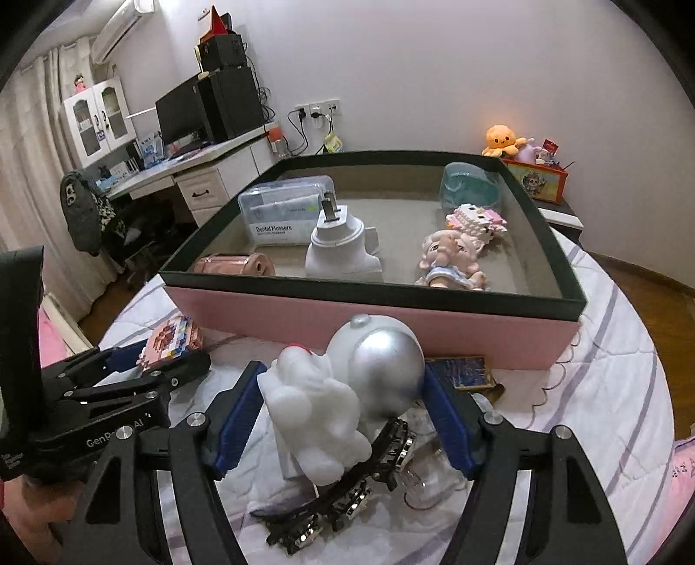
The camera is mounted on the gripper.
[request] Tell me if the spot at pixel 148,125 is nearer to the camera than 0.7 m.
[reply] no
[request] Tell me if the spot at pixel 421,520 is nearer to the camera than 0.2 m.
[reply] yes
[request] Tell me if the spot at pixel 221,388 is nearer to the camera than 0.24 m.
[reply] yes
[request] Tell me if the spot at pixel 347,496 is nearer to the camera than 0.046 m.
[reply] no
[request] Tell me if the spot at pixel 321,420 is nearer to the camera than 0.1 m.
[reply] yes
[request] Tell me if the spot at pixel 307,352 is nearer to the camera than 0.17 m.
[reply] yes
